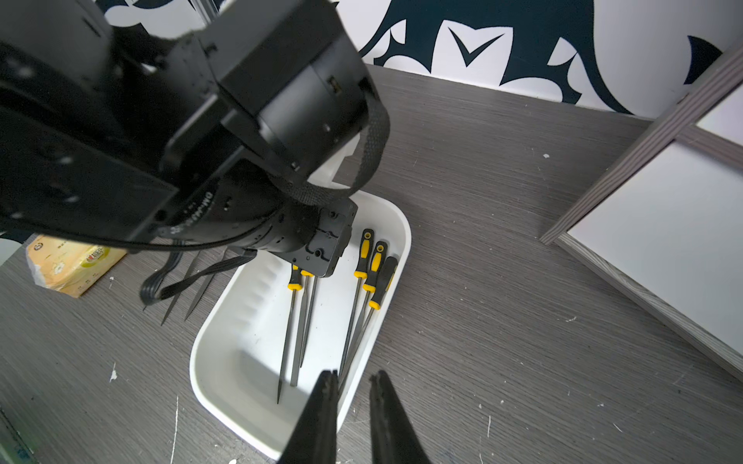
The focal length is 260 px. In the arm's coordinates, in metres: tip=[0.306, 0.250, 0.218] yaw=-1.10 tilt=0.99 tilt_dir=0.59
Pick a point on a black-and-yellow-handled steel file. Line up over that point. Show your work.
Black-and-yellow-handled steel file: at (295, 281)
Where the gripper would land: (392, 388)
Error right in the image ≈ -0.112 m
Error up in the image ≈ 0.108 m
Image right, in the arm's axes = (cos(yaw), sin(yaw)) = (cos(-1.10), sin(-1.10)) = (0.454, -0.891)
Image up, in the arm's axes = (-sin(yaw), cos(yaw)) = (0.891, 0.454)
Move = error right × image right + error up × image up = -0.112 × (0.454, -0.891) + 0.108 × (0.891, 0.454) = (0.045, 0.149) m
New position = tip + move = (0.306, 0.250) + (0.045, 0.149) = (0.351, 0.399) m
Distance to move = √(0.045² + 0.149²) = 0.156 m
Lined up before moving (within 0.02 m)? 0.156 ≥ 0.02, so no
